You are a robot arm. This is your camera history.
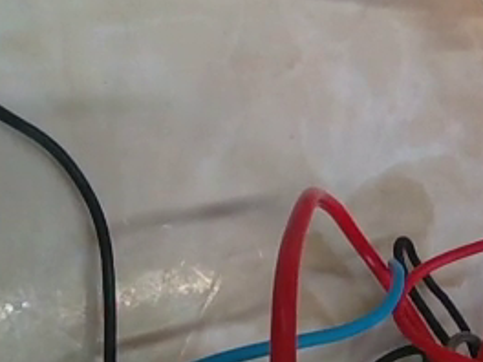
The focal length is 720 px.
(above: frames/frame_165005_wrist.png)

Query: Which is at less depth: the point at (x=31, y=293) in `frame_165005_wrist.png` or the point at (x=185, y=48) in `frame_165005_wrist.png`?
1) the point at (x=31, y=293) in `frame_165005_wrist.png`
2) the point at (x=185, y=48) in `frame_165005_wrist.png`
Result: 1
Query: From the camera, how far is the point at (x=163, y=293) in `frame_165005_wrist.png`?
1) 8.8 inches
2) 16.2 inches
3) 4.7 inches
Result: 3
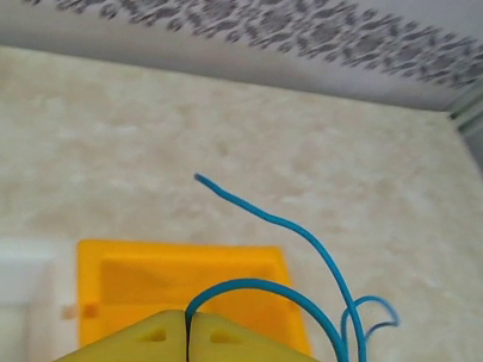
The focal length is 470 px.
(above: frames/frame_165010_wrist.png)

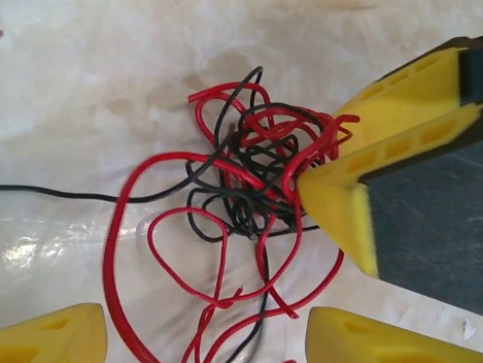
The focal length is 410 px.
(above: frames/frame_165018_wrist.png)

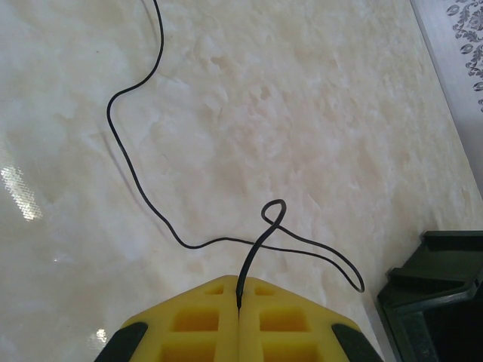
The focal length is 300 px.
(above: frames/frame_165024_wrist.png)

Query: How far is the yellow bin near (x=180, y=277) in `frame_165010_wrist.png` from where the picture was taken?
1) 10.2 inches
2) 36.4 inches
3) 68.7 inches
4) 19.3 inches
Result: 1
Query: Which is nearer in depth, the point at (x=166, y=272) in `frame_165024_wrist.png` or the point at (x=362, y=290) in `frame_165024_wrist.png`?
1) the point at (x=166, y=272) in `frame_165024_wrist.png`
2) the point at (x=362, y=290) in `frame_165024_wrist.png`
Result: 1
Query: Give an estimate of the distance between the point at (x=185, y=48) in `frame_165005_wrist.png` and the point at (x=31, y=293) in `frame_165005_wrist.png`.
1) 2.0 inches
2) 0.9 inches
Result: 1
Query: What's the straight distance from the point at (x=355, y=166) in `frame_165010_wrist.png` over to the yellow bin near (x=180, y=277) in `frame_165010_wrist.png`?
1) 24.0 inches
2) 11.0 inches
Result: 2
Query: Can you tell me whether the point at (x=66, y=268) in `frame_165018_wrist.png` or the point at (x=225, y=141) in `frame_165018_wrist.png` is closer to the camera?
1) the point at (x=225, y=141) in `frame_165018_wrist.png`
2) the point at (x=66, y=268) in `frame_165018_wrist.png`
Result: 2
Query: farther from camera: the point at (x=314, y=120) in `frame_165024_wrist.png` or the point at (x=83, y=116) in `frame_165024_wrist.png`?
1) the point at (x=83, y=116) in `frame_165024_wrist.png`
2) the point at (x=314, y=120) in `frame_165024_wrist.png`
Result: 2
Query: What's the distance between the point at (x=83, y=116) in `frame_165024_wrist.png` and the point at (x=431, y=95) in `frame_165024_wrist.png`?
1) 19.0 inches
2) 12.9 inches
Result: 1
